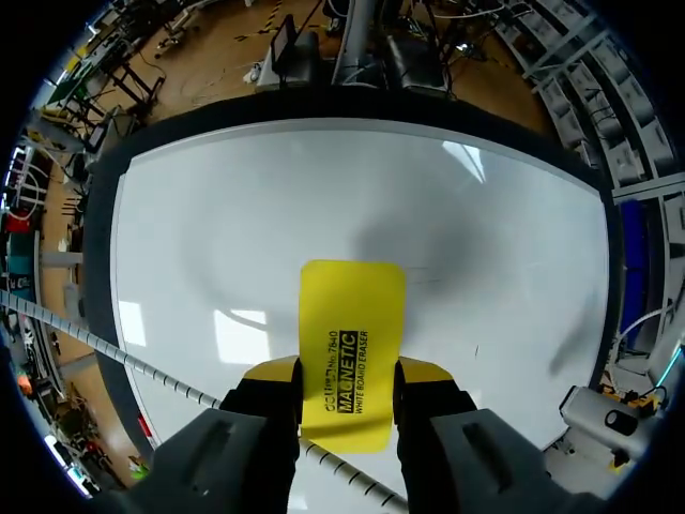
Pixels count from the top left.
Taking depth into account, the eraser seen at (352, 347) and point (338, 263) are 1.4 inches apart.
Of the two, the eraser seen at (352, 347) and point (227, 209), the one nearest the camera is the eraser seen at (352, 347).
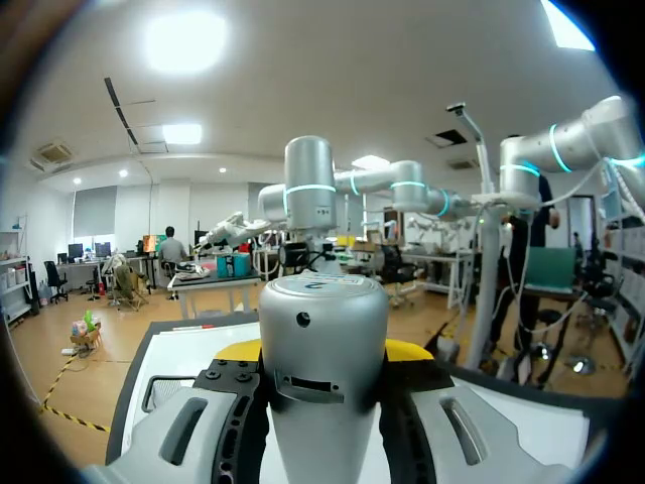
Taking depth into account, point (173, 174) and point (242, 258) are 149.2 inches apart.
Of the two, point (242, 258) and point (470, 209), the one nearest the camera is point (470, 209).
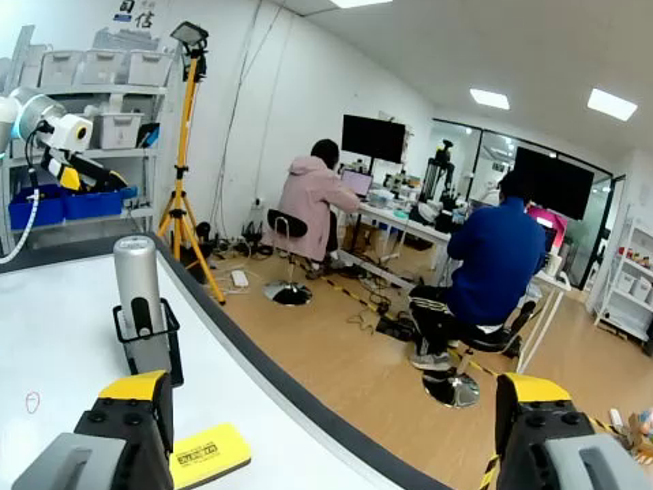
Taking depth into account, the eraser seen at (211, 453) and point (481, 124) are 244.7 inches apart.
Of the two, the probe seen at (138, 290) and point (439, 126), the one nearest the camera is the probe seen at (138, 290).
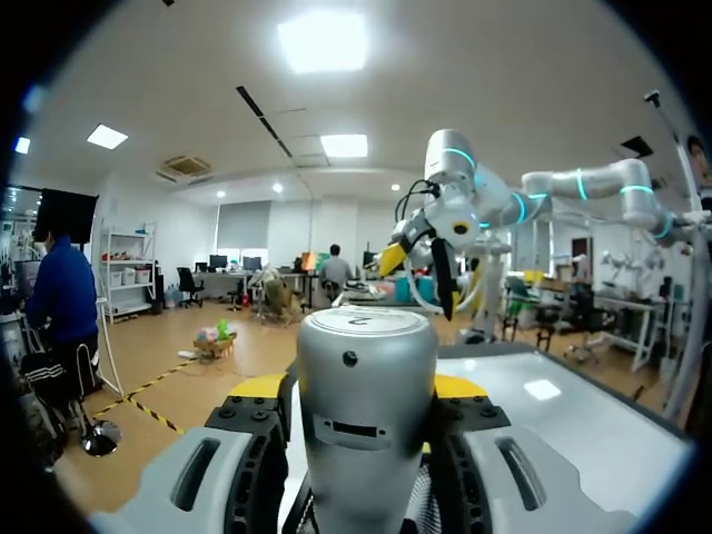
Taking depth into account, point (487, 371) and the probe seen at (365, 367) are 19.6 inches apart.
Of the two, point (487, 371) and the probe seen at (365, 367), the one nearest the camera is the probe seen at (365, 367).
